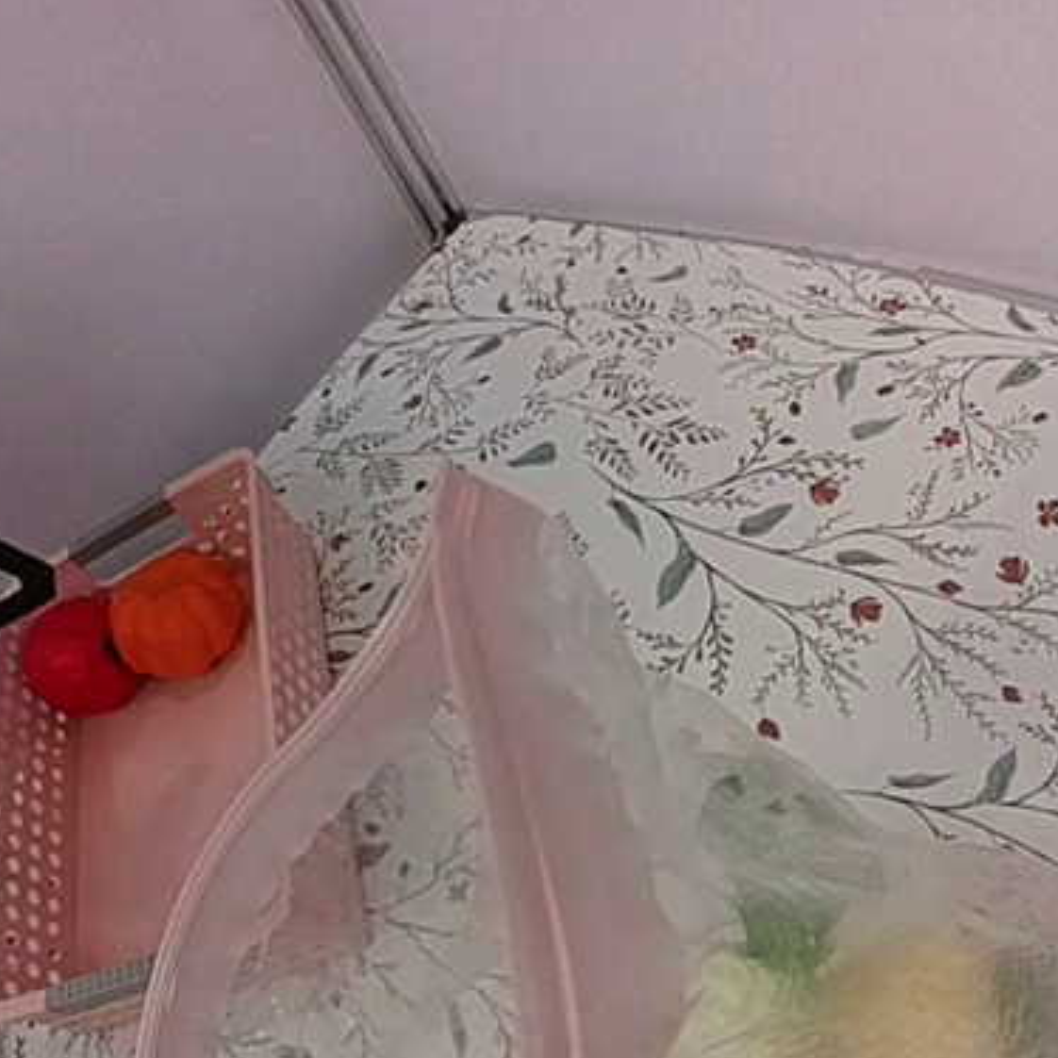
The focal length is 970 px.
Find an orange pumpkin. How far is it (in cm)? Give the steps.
Position in the image: (179, 609)
Edges: (178, 553), (178, 677)
Size in the image = 677 - 553 = 124 px
True size ≈ 7.4 cm
Depth = focal length · true size / size in the image = 970 · 7.4 / 124 = 57.9 cm
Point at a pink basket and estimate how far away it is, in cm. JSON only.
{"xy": [91, 816], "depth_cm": 55.4}
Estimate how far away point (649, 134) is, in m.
0.566
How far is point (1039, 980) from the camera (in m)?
0.266
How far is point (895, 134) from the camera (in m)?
0.454
